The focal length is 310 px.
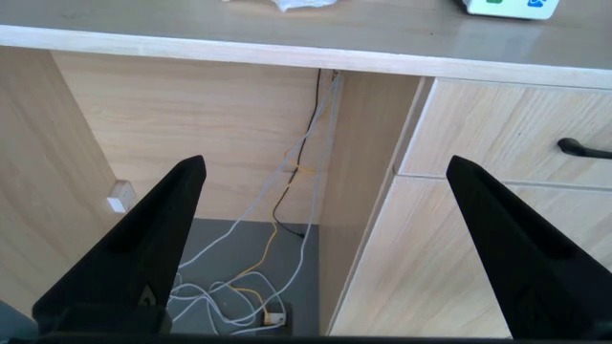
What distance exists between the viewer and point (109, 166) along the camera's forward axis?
3.484 feet

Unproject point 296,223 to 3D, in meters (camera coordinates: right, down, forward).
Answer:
(-0.048, 0.169, 1.270)

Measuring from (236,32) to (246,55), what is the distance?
0.100 feet

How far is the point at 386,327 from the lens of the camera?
74.7cm

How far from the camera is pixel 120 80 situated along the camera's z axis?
838 millimetres

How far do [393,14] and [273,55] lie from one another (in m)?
0.157

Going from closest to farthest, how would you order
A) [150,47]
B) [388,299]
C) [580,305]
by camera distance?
[580,305]
[150,47]
[388,299]

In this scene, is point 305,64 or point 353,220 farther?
point 353,220

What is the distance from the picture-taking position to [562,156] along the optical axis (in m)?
0.344

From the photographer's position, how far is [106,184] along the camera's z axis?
105.7 cm

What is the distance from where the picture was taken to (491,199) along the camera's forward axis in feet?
0.342

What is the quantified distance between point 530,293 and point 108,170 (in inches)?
47.80

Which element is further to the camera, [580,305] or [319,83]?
[319,83]

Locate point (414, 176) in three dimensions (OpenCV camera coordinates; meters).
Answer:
(0.120, -0.005, 0.368)

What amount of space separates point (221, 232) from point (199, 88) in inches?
23.31

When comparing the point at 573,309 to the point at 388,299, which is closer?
the point at 573,309

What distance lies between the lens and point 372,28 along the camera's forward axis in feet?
0.990

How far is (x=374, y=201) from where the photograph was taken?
42.9cm

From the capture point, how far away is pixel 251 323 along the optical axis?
104.1 cm

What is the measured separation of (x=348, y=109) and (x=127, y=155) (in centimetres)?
75.8

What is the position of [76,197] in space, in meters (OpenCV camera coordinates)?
(-0.674, 0.048, 0.920)

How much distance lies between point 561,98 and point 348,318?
594mm

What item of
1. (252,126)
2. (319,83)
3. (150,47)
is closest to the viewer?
(150,47)
